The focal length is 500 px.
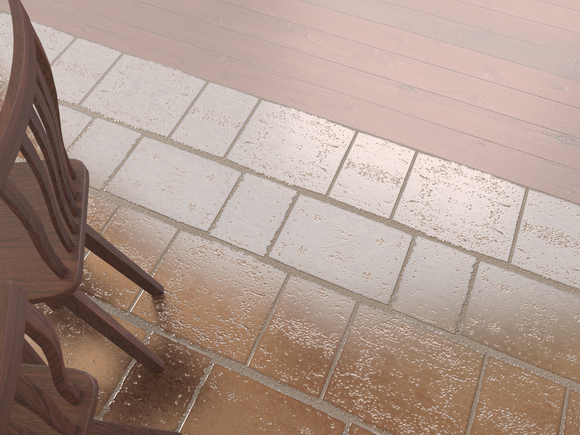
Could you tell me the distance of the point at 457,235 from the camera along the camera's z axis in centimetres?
216

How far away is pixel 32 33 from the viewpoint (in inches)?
36.2

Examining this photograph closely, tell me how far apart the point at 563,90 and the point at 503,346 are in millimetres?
1441

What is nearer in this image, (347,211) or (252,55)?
(347,211)

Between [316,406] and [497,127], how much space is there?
1.59 m

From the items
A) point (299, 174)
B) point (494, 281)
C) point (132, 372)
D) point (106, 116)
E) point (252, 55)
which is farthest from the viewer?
point (252, 55)

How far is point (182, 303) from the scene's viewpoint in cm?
201

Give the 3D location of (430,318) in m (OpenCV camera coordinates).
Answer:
(0.55, 0.40, 1.98)

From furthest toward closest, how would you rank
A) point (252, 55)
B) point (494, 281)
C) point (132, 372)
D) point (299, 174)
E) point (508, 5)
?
1. point (508, 5)
2. point (252, 55)
3. point (299, 174)
4. point (494, 281)
5. point (132, 372)

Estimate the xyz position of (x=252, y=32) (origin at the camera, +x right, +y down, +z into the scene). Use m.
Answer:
(-0.21, -1.03, 2.78)

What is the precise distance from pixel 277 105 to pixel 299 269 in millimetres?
901

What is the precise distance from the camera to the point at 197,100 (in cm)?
254

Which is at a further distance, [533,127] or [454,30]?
[454,30]

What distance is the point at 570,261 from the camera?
210 centimetres

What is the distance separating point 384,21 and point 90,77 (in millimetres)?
1628

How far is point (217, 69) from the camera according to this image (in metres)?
2.64

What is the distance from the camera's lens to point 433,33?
2.78 m

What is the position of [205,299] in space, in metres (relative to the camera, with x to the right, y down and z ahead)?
(-0.34, 0.33, 2.02)

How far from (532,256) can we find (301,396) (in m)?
1.13

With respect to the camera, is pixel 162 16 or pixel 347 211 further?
pixel 162 16

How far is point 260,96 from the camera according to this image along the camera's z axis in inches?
100

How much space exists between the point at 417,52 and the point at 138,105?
4.92 ft

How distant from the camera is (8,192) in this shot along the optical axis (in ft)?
2.57
